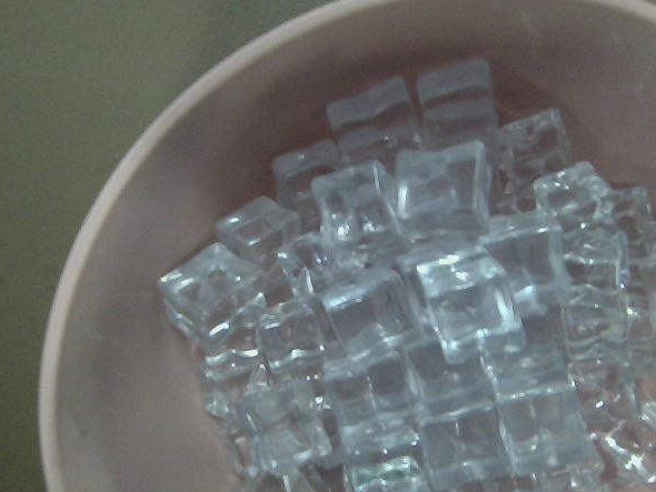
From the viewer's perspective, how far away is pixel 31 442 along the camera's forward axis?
8.60 inches

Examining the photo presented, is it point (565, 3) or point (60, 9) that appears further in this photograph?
point (60, 9)

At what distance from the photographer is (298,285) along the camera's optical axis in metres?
0.160

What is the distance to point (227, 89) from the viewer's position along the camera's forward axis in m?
0.112

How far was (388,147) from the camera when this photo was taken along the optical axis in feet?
0.488

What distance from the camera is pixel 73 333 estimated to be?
0.119m

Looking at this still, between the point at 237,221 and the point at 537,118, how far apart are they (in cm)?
9.9

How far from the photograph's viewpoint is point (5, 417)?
21.7 centimetres

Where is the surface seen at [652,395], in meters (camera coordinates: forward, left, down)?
(0.170, -0.108, 0.050)

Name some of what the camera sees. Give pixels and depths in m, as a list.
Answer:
- round pink bowl (101, 261): 0.119 m

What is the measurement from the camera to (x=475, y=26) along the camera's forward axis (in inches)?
4.78

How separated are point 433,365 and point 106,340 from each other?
9.3 centimetres

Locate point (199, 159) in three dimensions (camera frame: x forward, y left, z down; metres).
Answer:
(0.130, 0.032, -0.022)

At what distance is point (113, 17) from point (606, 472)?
0.244 meters

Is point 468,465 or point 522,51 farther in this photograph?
point 468,465

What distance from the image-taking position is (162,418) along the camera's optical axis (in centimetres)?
16.1

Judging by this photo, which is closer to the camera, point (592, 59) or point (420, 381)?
point (592, 59)

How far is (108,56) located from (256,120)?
105 millimetres
